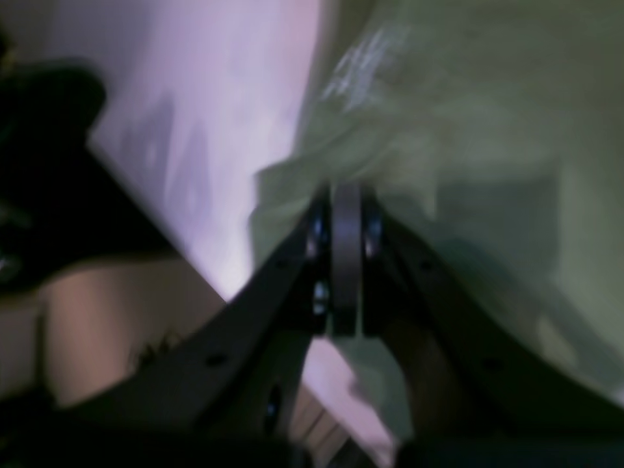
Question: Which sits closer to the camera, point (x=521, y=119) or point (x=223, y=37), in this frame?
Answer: point (x=521, y=119)

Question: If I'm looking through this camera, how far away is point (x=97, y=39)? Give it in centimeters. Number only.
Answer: 28.7

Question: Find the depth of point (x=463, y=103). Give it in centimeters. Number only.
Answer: 12.9

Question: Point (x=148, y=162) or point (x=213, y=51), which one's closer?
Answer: point (x=213, y=51)

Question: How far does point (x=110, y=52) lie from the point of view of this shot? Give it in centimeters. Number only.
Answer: 28.0

